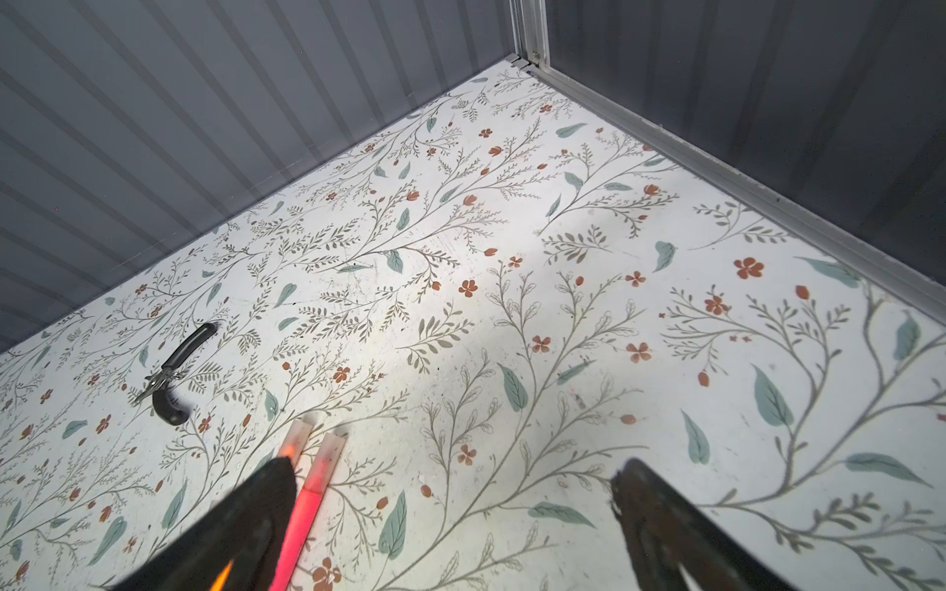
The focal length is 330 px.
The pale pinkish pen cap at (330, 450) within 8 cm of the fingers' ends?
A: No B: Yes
A

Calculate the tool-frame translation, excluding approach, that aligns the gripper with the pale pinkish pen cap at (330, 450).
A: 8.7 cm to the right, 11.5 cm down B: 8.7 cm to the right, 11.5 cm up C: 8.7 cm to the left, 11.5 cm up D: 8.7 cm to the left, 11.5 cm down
D

